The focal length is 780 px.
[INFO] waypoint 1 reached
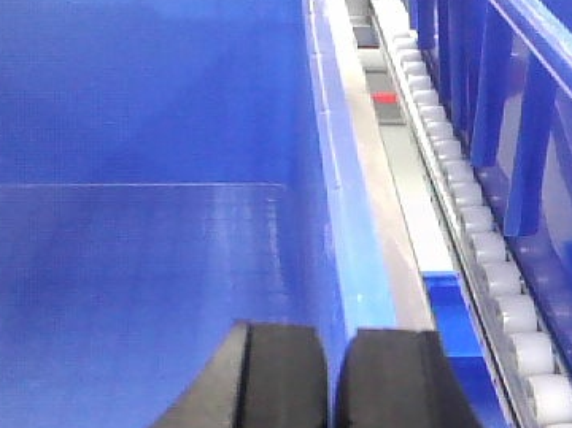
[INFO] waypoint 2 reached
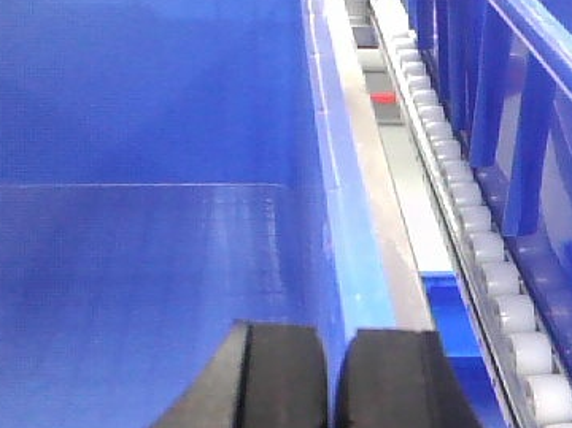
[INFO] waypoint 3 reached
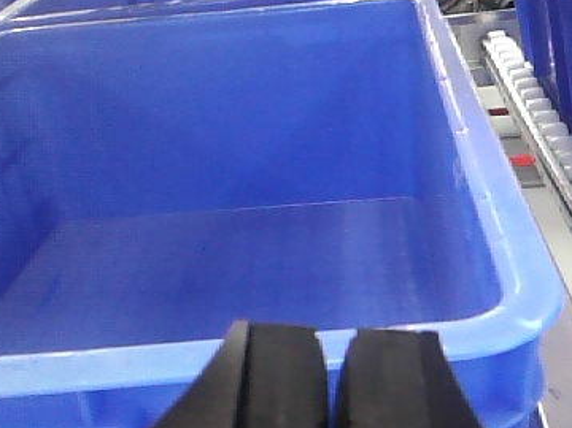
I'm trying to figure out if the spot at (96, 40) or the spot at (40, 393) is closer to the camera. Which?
the spot at (40, 393)
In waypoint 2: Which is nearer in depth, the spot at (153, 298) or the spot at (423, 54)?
the spot at (153, 298)
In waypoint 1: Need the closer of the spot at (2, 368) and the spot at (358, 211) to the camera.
the spot at (358, 211)
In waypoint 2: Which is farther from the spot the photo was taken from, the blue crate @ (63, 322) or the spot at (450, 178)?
the spot at (450, 178)
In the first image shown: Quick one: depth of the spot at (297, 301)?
approx. 488 millimeters
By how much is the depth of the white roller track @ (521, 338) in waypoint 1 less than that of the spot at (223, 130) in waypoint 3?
121 millimeters
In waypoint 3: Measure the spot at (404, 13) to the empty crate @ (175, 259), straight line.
approx. 244 millimeters
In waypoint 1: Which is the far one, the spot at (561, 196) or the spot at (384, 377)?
the spot at (561, 196)
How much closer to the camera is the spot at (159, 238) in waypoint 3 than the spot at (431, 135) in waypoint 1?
118 millimeters
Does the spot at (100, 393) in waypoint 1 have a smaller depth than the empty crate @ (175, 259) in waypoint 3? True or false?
true
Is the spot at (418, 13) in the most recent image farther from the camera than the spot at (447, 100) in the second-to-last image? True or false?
false
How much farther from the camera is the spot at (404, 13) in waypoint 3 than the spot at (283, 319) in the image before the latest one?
77 millimeters
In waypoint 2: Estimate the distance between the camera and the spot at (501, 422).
approx. 507 millimeters
